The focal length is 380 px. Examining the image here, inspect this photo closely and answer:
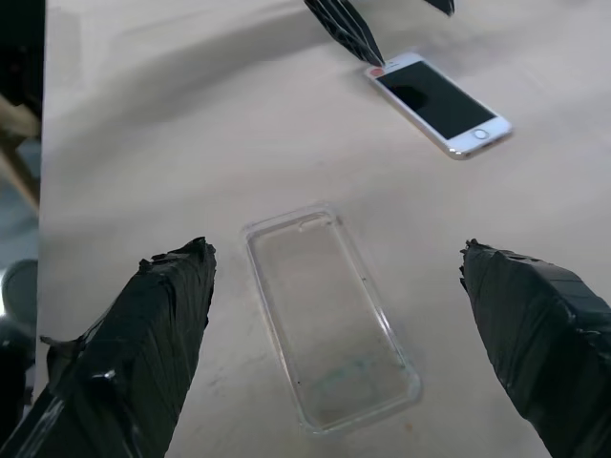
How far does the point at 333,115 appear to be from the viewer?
29.2 centimetres

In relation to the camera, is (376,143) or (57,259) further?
(376,143)

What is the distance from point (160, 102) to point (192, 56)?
6.3 cm

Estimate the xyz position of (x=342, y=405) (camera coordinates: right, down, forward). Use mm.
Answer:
(20, 84, 178)

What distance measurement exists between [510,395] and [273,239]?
169 mm

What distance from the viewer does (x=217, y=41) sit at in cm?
34.8

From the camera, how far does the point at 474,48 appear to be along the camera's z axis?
1.082 feet

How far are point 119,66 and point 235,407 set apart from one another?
310 millimetres

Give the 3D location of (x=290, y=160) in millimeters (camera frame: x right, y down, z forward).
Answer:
(-7, -48, 268)

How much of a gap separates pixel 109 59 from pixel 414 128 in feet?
0.923

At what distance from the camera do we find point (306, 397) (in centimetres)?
18.1

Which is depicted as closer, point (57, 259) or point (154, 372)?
point (154, 372)

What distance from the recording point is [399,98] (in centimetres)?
29.4

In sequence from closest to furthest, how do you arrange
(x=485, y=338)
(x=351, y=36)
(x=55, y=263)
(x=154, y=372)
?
(x=154, y=372)
(x=485, y=338)
(x=55, y=263)
(x=351, y=36)

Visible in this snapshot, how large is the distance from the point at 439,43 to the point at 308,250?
0.793 feet

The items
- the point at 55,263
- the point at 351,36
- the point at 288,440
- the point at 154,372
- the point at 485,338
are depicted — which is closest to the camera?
the point at 154,372

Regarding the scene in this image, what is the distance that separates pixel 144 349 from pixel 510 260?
0.074 m

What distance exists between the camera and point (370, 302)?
0.208 metres

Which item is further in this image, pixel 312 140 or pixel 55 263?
pixel 312 140

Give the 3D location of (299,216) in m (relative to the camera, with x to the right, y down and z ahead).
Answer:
(-0.001, -0.008, 0.241)

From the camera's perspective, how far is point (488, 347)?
8.6 cm

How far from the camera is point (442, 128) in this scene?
27.4cm

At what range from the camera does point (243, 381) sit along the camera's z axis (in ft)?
0.614
